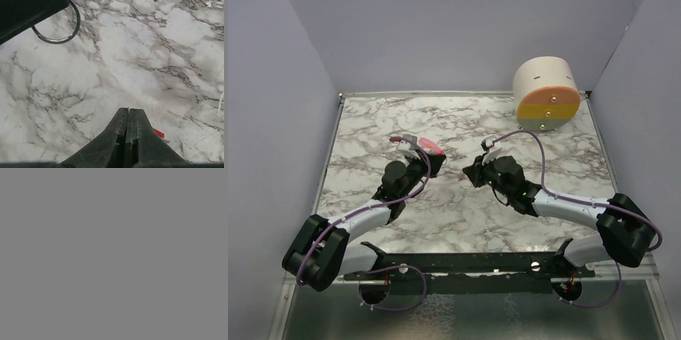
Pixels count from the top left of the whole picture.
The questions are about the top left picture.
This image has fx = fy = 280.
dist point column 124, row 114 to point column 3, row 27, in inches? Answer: 3.3
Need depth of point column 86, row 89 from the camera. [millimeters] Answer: 343
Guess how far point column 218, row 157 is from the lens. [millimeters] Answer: 252
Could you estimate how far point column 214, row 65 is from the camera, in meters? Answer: 0.285
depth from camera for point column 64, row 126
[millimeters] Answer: 337
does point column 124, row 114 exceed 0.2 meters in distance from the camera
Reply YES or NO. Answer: NO.
